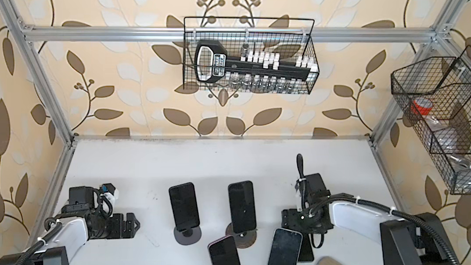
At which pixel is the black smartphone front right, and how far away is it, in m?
(284, 252), 0.809 m
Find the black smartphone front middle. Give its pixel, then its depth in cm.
(225, 259), 76.8 cm
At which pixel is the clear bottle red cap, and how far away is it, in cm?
(444, 133), 71.3 cm
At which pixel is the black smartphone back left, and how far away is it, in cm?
(184, 196), 87.5 cm
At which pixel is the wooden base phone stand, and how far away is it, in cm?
(242, 240), 96.4 cm
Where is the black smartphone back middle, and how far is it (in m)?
(241, 193), 0.882 m
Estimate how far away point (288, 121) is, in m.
1.21
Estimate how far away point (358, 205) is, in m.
0.64
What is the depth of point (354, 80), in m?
1.07
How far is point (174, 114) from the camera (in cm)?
117.9
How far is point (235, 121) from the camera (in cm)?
121.1
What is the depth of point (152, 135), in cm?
126.0
